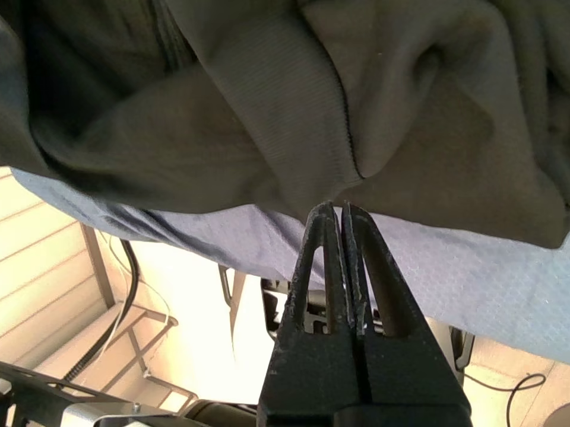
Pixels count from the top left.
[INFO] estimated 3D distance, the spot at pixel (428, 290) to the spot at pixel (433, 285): 0.8 centimeters
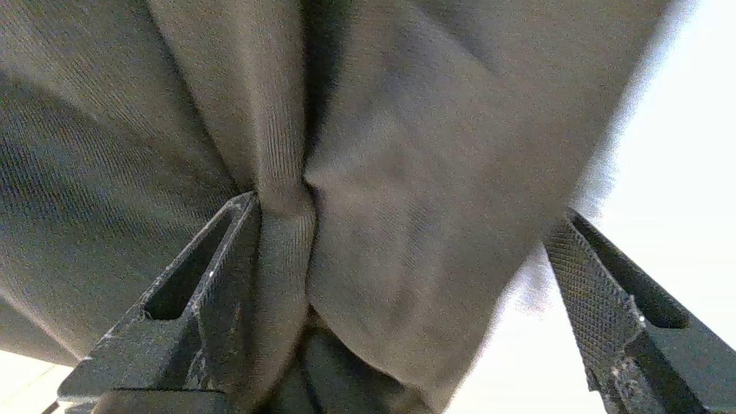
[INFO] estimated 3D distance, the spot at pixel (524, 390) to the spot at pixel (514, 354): 1.8 centimeters
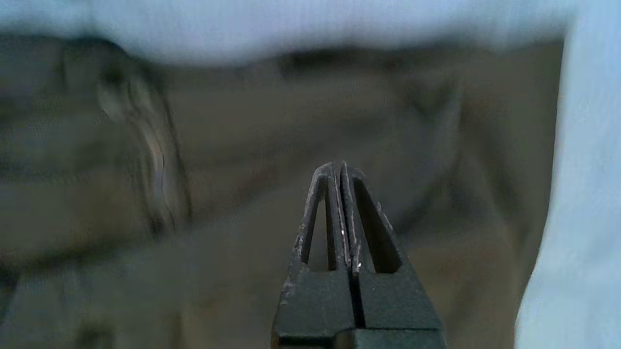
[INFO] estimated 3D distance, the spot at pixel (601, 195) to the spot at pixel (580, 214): 2.2 centimeters
